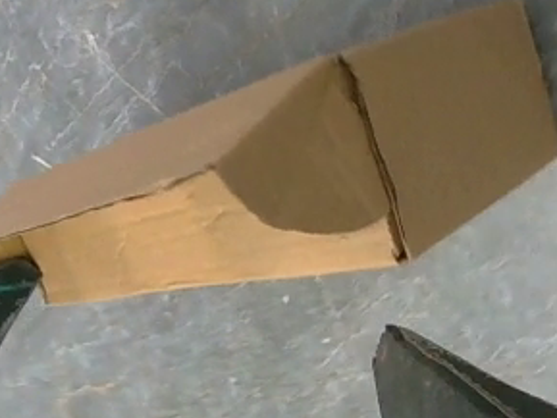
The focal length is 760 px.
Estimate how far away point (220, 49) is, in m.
0.33
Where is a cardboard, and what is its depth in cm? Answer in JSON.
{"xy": [340, 164], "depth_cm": 16.9}
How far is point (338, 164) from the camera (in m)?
0.17
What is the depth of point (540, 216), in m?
0.24
